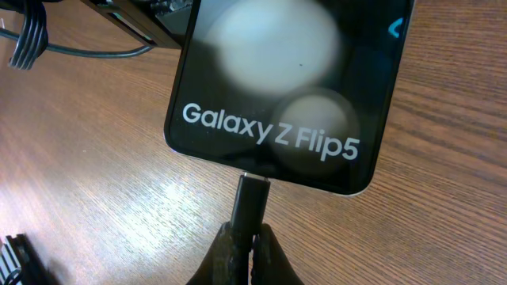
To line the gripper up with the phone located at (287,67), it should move 1.2 cm right and 5.8 cm up.
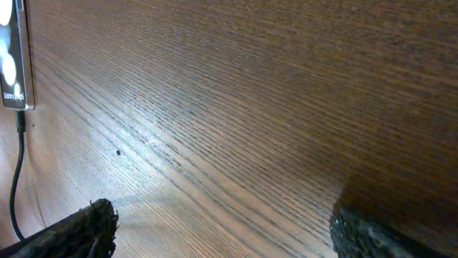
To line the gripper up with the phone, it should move 23.5 cm left and 1.1 cm up.
